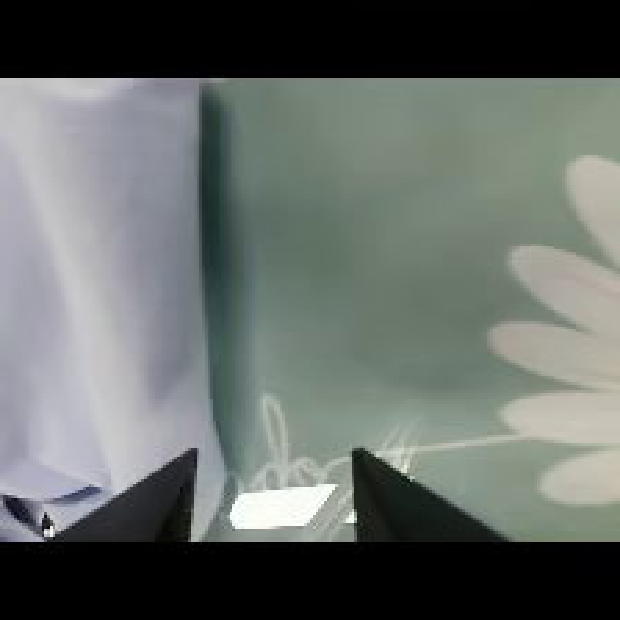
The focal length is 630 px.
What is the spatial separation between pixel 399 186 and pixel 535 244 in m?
0.035

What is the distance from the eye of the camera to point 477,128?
141 millimetres

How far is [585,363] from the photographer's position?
0.502 ft

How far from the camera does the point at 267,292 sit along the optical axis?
0.636 feet

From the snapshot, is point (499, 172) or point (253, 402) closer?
point (499, 172)

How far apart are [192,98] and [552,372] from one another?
119mm

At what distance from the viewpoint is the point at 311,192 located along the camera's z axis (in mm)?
170

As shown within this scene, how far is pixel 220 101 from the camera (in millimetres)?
173

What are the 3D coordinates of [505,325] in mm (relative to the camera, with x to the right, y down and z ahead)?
(59, -5, 159)

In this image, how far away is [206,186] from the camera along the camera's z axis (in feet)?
0.618

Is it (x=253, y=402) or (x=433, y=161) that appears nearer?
(x=433, y=161)

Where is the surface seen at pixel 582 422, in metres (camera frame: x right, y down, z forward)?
(0.079, 0.020, 0.160)

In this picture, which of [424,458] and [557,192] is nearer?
[557,192]

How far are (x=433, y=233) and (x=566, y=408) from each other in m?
0.056

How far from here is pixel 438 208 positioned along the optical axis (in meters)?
0.153

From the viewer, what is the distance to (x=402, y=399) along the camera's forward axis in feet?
0.609

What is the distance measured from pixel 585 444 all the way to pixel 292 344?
86mm

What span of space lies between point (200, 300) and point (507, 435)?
103 mm

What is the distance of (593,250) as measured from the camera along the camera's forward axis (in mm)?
140

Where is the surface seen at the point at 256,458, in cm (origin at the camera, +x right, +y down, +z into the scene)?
(-0.5, 4.2, 23.2)

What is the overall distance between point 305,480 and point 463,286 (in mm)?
97
